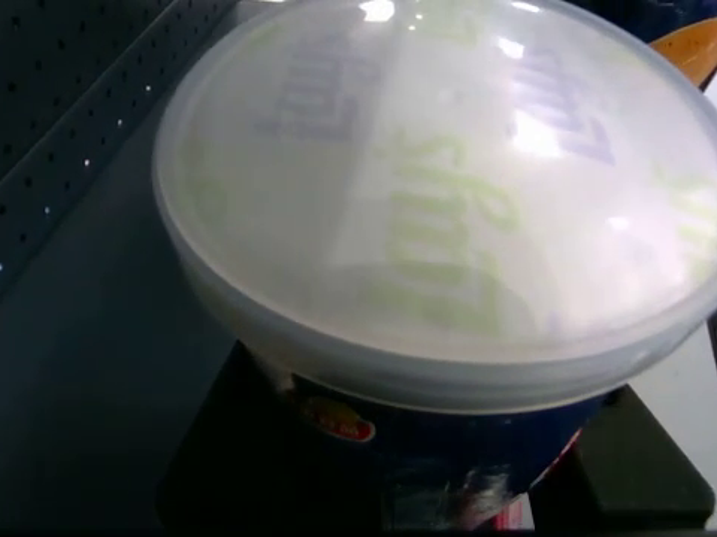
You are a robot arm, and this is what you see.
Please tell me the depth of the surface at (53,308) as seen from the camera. 0.292 m
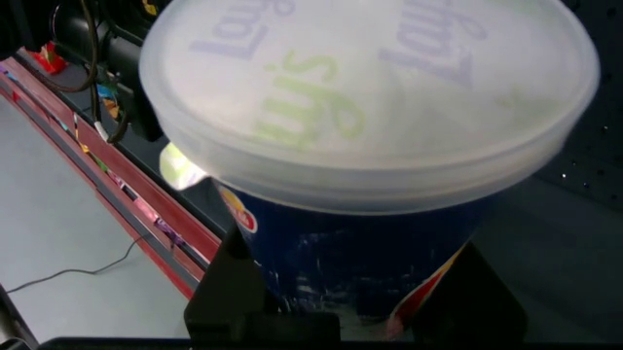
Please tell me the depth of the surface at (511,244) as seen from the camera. 0.327 m
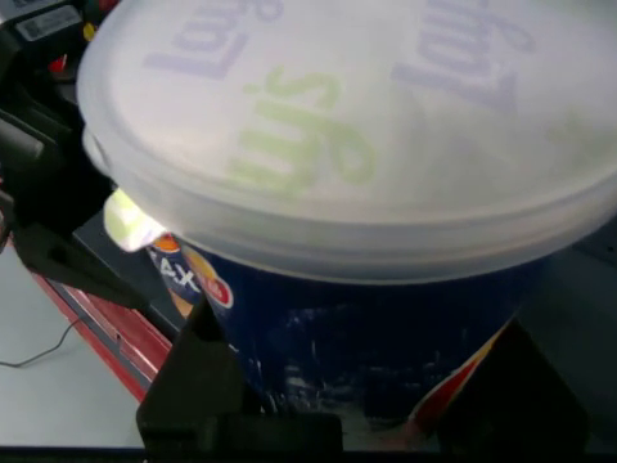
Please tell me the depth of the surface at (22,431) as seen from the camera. 1.200 m
